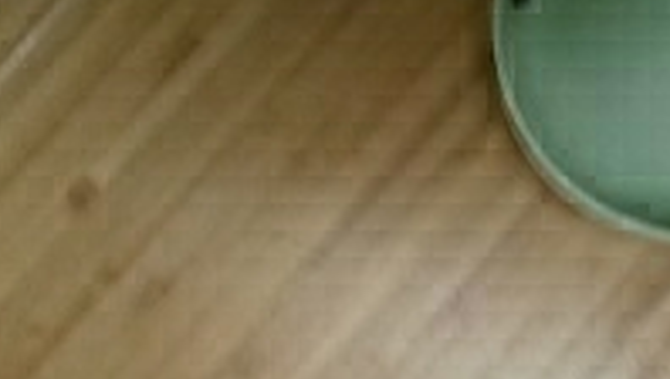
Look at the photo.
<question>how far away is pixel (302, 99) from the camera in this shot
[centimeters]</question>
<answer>The depth is 33.0 centimeters.</answer>
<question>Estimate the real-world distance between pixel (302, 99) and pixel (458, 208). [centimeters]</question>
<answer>Roughly 5.9 centimeters in a straight line.</answer>
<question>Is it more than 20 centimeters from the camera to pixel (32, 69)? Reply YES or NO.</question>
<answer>YES</answer>
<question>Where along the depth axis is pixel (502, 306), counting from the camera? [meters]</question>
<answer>It's 0.319 meters away.</answer>
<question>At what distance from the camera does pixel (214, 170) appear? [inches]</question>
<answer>That's 13.0 inches.</answer>
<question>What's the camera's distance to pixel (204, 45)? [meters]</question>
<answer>0.335 meters or so.</answer>
